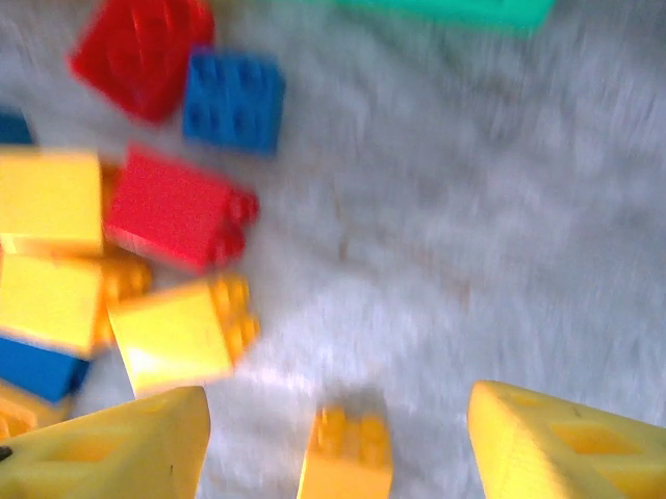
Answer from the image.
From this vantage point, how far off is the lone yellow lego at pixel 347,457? Its depth is about 5.7 inches.
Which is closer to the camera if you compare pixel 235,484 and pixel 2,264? Pixel 2,264 is closest.
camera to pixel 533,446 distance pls The depth is 2.6 inches.
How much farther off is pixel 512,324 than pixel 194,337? Estimated 0.9 inches.
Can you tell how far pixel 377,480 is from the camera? Roughly 5.6 inches from the viewpoint.
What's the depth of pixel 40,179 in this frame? Around 5.5 inches.
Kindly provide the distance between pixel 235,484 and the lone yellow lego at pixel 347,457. The distance is about 2.6 inches.
